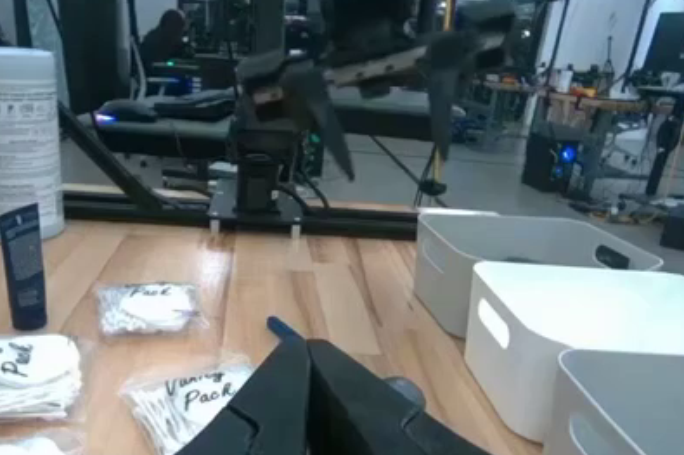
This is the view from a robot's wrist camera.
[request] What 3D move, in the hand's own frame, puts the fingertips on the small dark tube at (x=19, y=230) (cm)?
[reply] 20.1 cm left / 7.5 cm down / 32.5 cm forward
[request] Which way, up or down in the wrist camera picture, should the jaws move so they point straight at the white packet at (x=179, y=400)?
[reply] Down
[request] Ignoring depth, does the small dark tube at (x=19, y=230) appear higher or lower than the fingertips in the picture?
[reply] Higher
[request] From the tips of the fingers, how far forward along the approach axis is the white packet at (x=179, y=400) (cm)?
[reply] 20.8 cm
